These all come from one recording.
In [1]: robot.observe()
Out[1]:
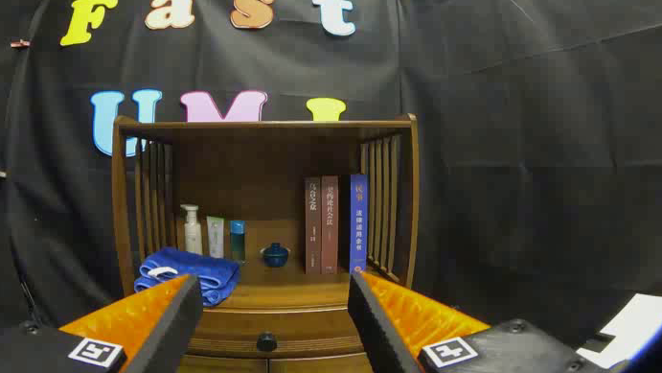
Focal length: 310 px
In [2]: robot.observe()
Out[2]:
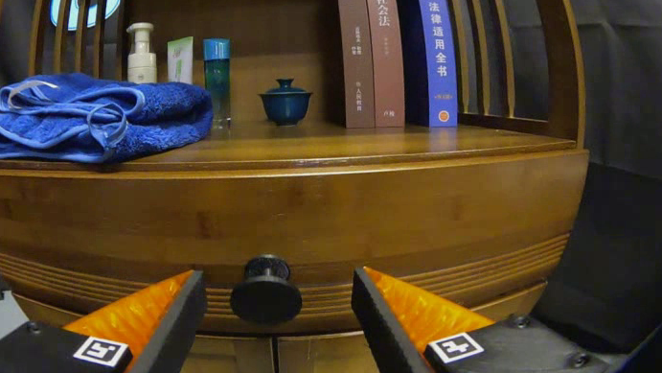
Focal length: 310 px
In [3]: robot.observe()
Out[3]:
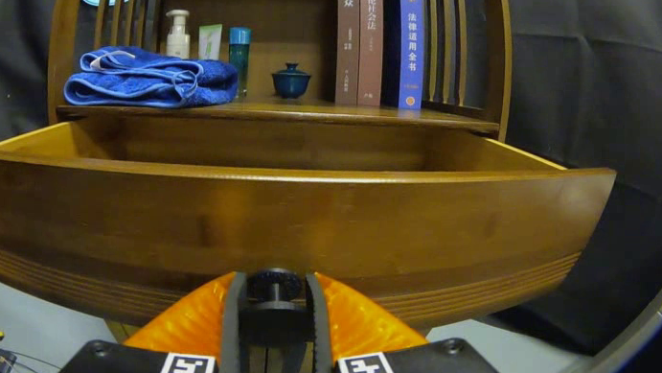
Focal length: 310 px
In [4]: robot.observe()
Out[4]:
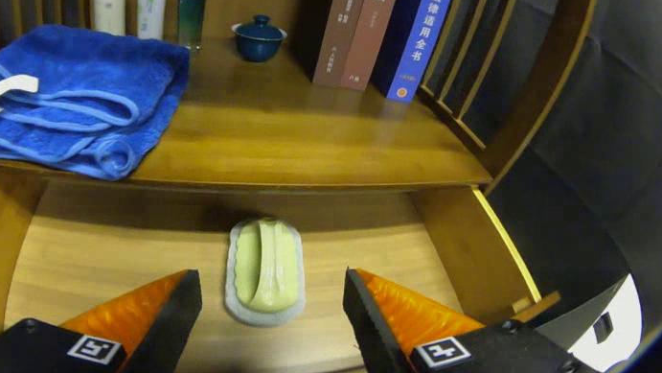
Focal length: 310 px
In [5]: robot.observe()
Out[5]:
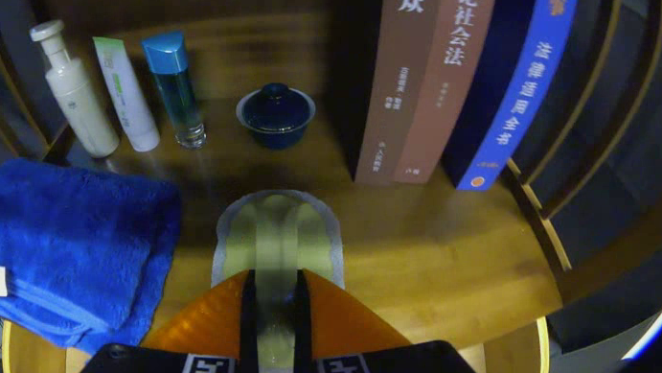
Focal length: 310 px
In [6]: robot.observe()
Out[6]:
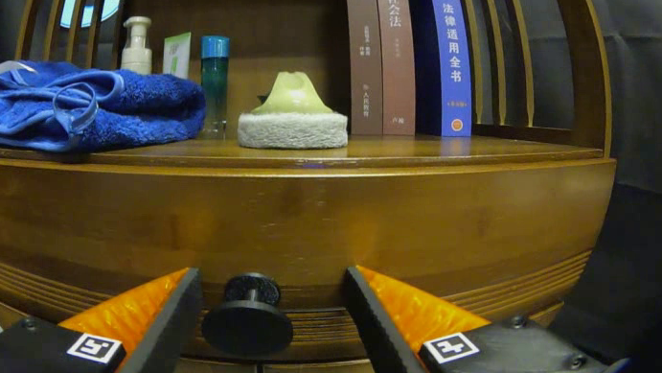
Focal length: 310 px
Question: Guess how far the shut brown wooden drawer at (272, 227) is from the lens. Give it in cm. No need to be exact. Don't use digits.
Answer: Fourteen centimetres

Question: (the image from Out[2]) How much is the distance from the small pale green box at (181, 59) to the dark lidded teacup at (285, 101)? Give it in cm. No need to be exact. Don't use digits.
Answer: Seventeen centimetres

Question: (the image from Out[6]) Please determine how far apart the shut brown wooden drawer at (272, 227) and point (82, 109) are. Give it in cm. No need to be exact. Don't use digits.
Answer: Twelve centimetres

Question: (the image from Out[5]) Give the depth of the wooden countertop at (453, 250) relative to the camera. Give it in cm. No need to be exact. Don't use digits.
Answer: Twenty-five centimetres

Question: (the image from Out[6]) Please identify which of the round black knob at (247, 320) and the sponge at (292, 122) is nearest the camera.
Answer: The round black knob

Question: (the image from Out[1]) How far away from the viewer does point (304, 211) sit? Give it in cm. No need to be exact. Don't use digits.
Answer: Eighty-eight centimetres

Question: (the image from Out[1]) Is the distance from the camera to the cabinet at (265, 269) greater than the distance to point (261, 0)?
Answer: No

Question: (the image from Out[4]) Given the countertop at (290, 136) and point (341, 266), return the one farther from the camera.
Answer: Point (341, 266)

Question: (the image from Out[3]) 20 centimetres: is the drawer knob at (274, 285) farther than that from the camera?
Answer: No

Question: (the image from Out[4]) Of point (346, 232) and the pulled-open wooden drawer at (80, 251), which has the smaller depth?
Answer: The pulled-open wooden drawer at (80, 251)

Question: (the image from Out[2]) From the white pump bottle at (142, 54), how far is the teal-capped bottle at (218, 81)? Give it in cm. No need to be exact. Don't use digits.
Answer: Thirteen centimetres

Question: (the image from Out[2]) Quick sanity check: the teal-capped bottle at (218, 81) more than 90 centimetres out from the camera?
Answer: No

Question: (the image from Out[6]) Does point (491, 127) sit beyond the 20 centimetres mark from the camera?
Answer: Yes

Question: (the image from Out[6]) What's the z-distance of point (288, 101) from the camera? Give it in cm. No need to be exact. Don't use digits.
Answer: Nineteen centimetres

